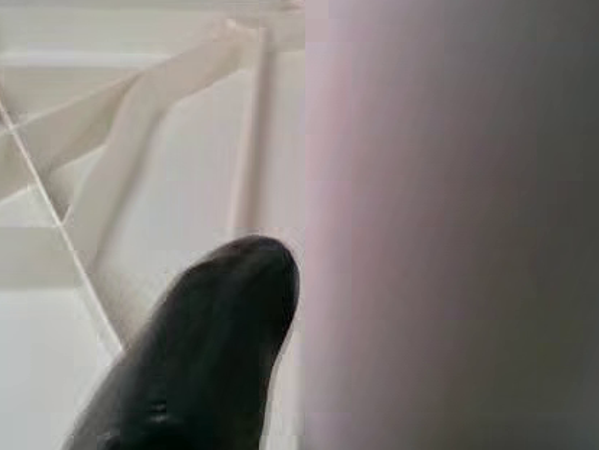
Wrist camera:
- the depth at the spot at (214, 297)? Roughly is fine.
- 0.07 m
- Compute the depth of the spot at (197, 369) in camera coordinates. Roughly is fine.
- 0.06 m
- Along the viewing direction, how far away is the spot at (107, 405)? Roughly is fine.
- 0.06 m
- From where this photo was taken, how far away is the spot at (187, 277)? Roughly is fine.
- 0.09 m
- 0.028 m: is the spot at (543, 113) farther than that from the camera? Yes or no?
- yes
- Depth of the spot at (527, 93) from the viewer? Roughly is fine.
- 0.06 m
- what's the real distance the spot at (197, 369) to the spot at (187, 277)
Roughly is fine.
- 0.03 m
